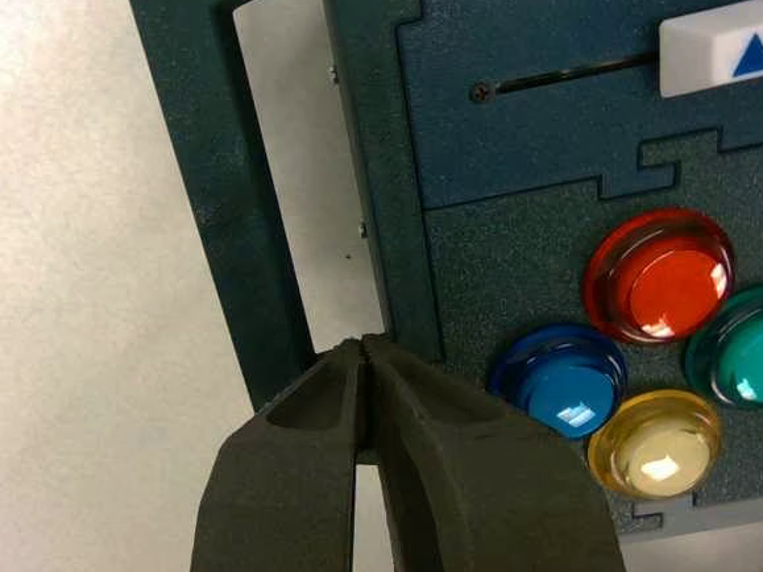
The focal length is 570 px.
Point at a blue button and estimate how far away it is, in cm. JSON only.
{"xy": [562, 381], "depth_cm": 12.3}
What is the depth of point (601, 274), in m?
0.119
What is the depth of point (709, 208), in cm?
11.7
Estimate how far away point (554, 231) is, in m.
0.118
